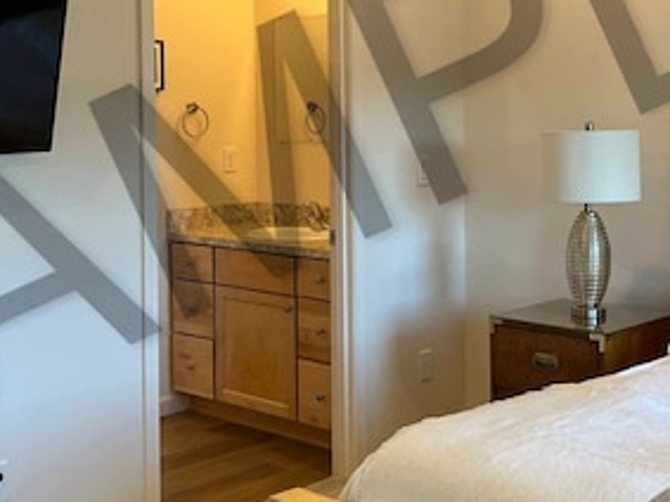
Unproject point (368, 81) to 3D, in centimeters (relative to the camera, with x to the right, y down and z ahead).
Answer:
(13, -66, 424)

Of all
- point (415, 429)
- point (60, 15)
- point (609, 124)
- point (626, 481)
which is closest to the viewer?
point (626, 481)

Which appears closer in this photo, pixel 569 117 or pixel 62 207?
pixel 62 207

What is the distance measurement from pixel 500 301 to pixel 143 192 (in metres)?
1.76

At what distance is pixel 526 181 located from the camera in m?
4.47

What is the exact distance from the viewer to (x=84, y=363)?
11.2ft

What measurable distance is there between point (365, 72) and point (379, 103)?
146mm

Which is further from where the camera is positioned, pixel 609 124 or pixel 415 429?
pixel 609 124

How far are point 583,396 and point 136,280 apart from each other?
1.46 m

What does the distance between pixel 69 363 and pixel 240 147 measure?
2.41 metres

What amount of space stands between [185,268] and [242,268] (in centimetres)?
42

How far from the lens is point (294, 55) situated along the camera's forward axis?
214 inches

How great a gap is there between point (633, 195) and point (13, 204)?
2037mm

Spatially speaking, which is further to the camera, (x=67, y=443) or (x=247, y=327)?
(x=247, y=327)

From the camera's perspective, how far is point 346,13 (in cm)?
415

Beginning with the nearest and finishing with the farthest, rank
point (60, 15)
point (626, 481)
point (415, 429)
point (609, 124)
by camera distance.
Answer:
point (626, 481) < point (415, 429) < point (60, 15) < point (609, 124)

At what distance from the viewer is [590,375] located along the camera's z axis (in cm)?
372

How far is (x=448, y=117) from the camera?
15.2ft

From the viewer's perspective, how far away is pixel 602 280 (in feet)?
12.8

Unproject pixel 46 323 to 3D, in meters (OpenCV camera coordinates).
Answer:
(-0.86, 0.21, 3.30)

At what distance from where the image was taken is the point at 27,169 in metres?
3.21

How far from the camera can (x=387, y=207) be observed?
4.39 m

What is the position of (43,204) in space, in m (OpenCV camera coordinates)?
(-0.86, -0.14, 3.26)
